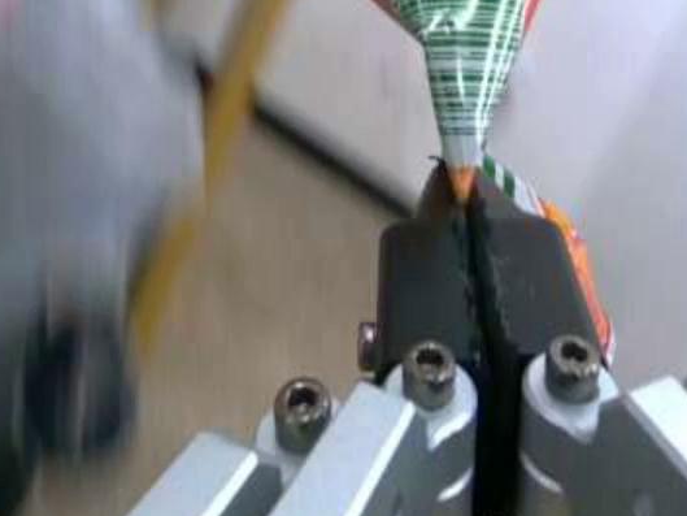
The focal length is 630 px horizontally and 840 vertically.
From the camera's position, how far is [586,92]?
135.2 centimetres

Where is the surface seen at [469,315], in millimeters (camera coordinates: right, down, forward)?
(22, 7, 108)

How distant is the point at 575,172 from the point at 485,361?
1.423m

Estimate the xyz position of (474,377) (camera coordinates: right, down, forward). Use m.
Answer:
(0.021, 0.014, 0.101)

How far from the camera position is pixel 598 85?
1.348 m

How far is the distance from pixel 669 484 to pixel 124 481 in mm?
597

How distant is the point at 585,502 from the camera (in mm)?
89

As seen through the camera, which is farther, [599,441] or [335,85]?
[335,85]

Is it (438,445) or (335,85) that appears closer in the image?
(438,445)

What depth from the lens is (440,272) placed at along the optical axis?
11.5 cm

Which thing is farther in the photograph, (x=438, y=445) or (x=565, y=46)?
(x=565, y=46)

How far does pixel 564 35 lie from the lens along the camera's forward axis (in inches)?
51.21

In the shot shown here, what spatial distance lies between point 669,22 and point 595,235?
404 mm

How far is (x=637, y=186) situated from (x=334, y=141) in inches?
28.91

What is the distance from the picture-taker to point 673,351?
1073 millimetres

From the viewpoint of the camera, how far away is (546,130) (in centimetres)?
137.3

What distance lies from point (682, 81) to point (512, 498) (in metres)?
1.507

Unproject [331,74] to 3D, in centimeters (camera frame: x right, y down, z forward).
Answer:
(-2.2, -28.4, 128.6)

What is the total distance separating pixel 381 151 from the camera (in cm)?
135.0

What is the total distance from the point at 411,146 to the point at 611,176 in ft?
1.624

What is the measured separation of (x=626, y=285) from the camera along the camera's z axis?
5.051 ft
